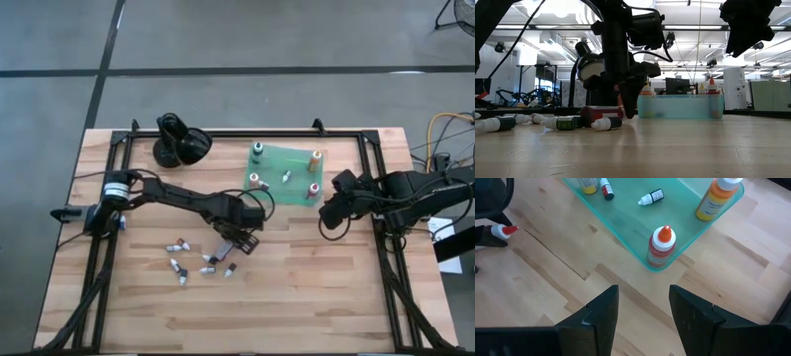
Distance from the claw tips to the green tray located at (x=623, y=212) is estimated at 23 cm.
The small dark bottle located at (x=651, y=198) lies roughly 23 cm from the fingertips.
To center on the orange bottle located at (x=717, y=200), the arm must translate right.
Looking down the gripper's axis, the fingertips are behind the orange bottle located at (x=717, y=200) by 15 cm.
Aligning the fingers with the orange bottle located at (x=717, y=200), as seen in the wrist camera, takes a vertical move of 6 cm up.
